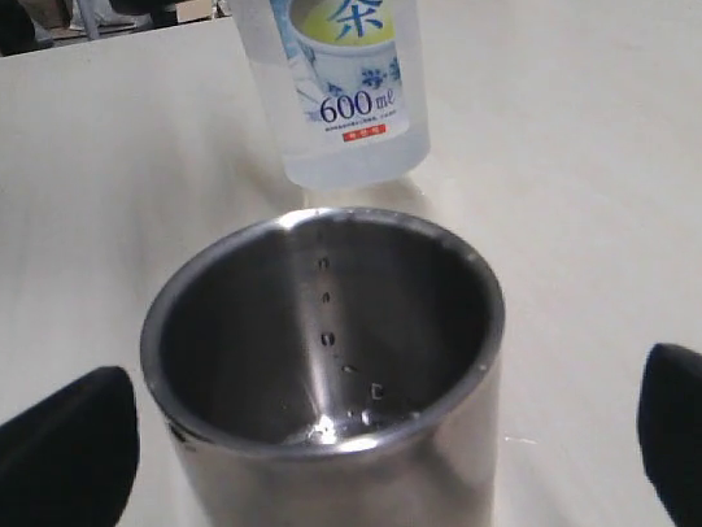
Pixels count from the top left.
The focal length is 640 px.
The cup seen at (325, 409) lies at a distance from the labelled container seen at (343, 83) of about 114mm.
The z-distance from the camera to the labelled container seen at (343, 83) is 226mm.
The camera's distance to the surface at (196, 209) comes out to 320mm.
Along the optical axis, the surface at (353, 24) is offset behind the cup seen at (325, 409) by 30mm.
From the lens, the surface at (578, 319) is about 235mm away.
The distance between the lens and the surface at (267, 66) is 228mm.
In the comparison between the surface at (340, 149) and the surface at (391, 327), the closer to the camera is the surface at (391, 327).
